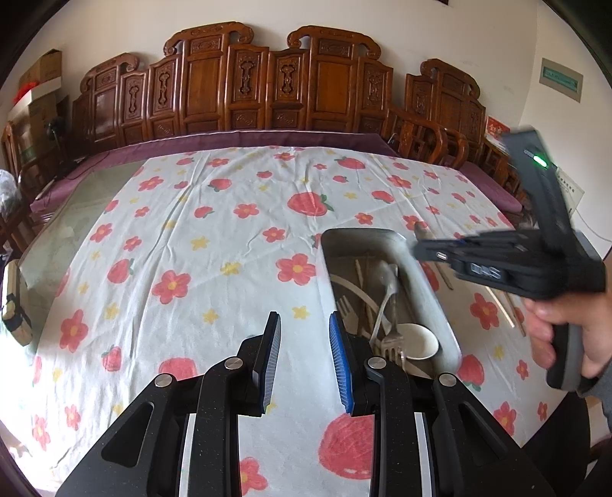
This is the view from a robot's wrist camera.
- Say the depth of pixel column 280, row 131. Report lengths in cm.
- Approximately 105.6 cm.
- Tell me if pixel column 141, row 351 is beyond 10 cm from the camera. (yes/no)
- Yes.
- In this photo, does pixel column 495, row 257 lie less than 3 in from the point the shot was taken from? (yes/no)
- No.
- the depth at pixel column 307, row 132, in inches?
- Approximately 42.2 in.
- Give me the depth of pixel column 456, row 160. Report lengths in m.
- Approximately 0.774 m.
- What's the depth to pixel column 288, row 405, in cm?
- Approximately 19.5 cm.
